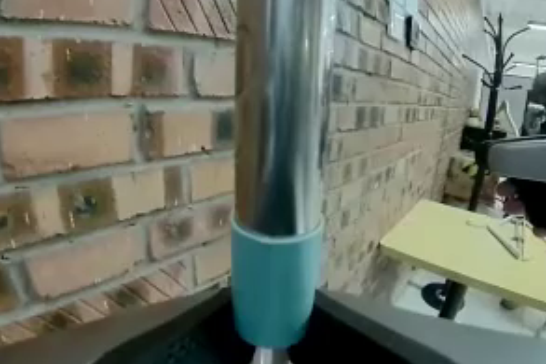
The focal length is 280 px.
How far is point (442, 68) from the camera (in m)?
1.160
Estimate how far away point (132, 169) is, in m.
0.255
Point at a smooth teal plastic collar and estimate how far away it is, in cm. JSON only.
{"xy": [274, 281], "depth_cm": 7.0}
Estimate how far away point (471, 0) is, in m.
1.814
